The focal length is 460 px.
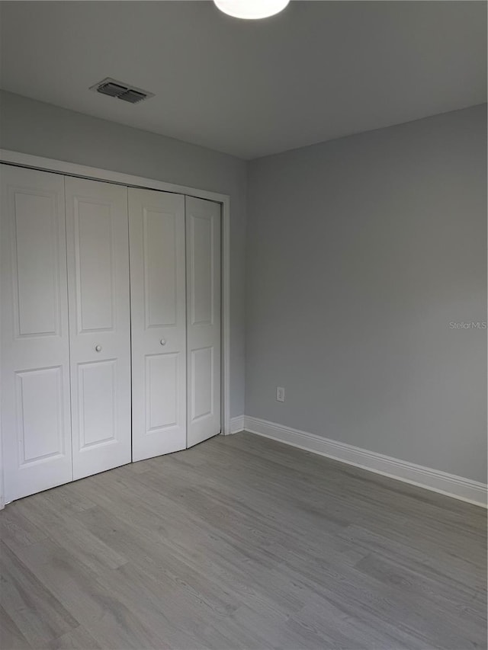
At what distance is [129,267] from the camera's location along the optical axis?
3248 millimetres

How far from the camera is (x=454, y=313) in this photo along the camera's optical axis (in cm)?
285

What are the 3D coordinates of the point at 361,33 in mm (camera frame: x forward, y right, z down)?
(1945, 496, -1230)

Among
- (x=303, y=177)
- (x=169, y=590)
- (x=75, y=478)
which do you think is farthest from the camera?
(x=303, y=177)

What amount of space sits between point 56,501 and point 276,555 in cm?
139

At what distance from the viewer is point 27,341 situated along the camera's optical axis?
2.76 meters

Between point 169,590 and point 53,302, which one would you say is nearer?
point 169,590

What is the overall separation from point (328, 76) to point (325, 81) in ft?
0.20

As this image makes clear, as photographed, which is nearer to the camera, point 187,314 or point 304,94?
point 304,94

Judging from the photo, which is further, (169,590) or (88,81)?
(88,81)

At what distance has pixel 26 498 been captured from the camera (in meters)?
2.81

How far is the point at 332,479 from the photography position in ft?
10.3

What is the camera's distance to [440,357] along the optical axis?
2928 mm

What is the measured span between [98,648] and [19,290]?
1.89 meters

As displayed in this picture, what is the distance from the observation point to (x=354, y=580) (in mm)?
2102

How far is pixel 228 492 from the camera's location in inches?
116

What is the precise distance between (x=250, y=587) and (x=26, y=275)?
208 cm

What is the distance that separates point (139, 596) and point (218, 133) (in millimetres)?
2857

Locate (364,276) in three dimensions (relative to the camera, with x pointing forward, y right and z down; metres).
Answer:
(3.29, 0.86, -0.34)

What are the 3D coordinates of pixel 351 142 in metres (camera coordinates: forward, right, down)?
(3.30, 0.77, -1.31)

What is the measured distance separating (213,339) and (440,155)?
2159mm

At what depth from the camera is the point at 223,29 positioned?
192cm

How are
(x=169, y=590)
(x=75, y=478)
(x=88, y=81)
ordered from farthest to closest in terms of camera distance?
1. (x=75, y=478)
2. (x=88, y=81)
3. (x=169, y=590)
